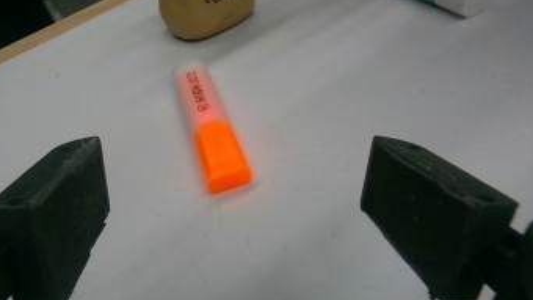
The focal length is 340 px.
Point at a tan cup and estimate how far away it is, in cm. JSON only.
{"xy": [199, 13], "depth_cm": 27.3}
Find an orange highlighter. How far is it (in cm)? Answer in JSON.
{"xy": [228, 173], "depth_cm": 17.4}
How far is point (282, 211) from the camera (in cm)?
16.6
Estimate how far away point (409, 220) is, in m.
0.083
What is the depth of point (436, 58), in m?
0.218
